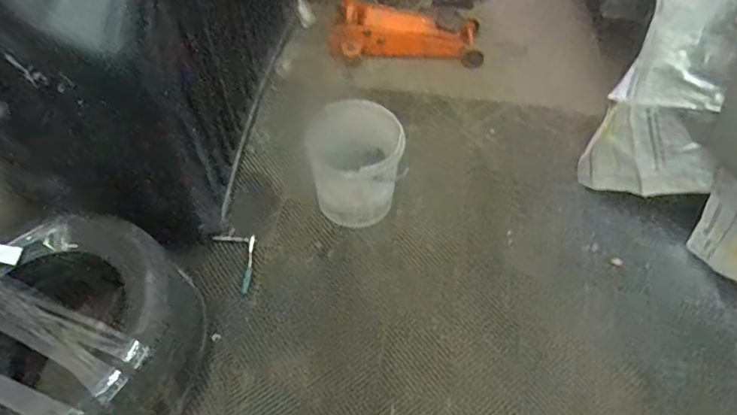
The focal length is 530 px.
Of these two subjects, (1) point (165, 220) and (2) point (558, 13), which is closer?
(1) point (165, 220)

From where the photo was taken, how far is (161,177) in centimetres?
151.3

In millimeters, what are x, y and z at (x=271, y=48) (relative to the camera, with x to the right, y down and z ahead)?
(-397, -653, 2178)

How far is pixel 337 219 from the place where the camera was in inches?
63.28

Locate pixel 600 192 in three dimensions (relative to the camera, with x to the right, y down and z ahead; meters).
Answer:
(0.753, -0.050, 1.721)

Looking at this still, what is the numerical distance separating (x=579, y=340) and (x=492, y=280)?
325mm

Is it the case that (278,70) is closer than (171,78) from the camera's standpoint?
No

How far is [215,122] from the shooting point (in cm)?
179.6

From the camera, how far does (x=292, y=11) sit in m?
2.236

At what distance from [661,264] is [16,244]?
180.1 centimetres

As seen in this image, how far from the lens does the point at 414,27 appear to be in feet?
7.230

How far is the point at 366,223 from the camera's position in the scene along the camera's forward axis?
1.713 meters

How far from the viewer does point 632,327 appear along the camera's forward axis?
5.505ft

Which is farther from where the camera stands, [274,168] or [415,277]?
[274,168]

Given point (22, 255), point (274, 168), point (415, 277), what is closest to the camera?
point (22, 255)

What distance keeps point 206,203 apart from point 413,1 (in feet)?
4.717

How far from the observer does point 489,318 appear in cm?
172.6

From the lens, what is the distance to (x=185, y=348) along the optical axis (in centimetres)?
131.5

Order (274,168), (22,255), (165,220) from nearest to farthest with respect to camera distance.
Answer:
(22,255) < (165,220) < (274,168)

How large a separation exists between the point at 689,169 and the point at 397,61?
1163 millimetres

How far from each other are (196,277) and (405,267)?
2.189 ft

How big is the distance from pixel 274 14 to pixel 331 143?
860mm

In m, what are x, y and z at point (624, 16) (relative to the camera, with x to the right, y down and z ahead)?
(1.012, -0.754, 2.098)
